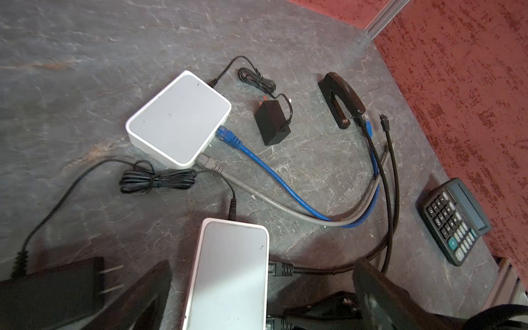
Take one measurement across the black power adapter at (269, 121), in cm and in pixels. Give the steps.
Actual size ≈ 4.0 cm
Opposite edges: (258, 126), (284, 116)
Size in pixels = √((284 - 258)² + (126 - 116)²) = 28 px
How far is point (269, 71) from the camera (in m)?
0.331
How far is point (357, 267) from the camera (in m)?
0.093
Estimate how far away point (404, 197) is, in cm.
37.1
